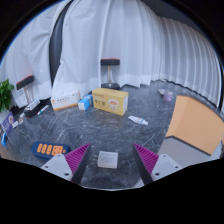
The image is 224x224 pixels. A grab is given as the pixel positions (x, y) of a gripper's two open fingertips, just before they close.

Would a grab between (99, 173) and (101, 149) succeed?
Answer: Yes

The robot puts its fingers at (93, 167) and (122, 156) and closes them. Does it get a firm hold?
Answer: Yes

